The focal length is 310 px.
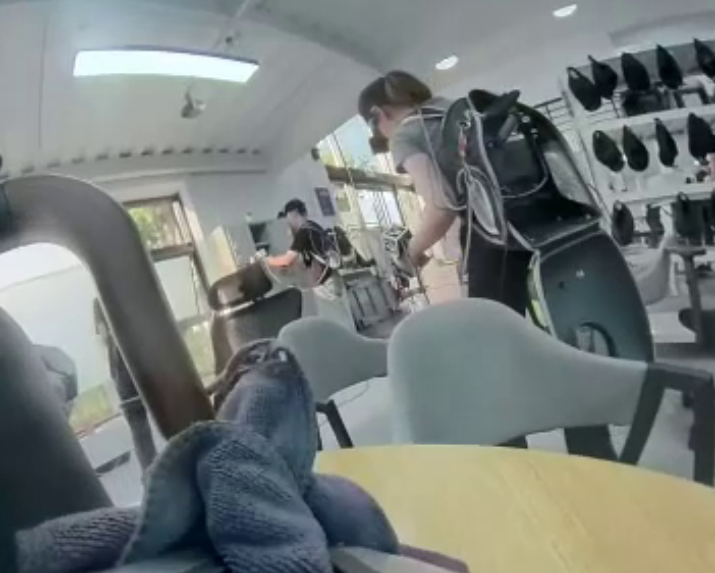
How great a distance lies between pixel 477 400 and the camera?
0.537 m

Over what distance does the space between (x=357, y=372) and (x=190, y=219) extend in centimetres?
306.8

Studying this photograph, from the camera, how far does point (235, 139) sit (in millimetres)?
3433

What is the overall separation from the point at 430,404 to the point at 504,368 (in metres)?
0.159

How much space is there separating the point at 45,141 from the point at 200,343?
254.0 cm

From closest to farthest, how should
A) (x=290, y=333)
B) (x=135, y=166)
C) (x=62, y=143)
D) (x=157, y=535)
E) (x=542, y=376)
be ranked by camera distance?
(x=157, y=535)
(x=542, y=376)
(x=290, y=333)
(x=62, y=143)
(x=135, y=166)

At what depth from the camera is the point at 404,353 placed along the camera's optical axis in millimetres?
502

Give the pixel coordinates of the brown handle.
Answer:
[115,315]

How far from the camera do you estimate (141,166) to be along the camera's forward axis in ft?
9.033

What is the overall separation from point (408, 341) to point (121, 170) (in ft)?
11.147

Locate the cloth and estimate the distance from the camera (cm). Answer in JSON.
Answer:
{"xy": [247, 510], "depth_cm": 6.1}

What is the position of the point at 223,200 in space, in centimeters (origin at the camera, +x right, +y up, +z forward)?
(-152.7, 108.2, 352.6)

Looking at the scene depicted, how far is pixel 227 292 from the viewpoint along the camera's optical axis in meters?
1.369

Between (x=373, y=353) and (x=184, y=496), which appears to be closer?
(x=184, y=496)

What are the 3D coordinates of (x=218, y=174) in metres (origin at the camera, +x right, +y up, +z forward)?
(-1.574, 1.423, 3.546)

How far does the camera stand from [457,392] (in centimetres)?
52.8

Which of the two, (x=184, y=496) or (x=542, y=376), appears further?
(x=542, y=376)

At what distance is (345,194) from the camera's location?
5.494 metres

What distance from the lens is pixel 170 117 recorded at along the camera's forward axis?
252.9 centimetres
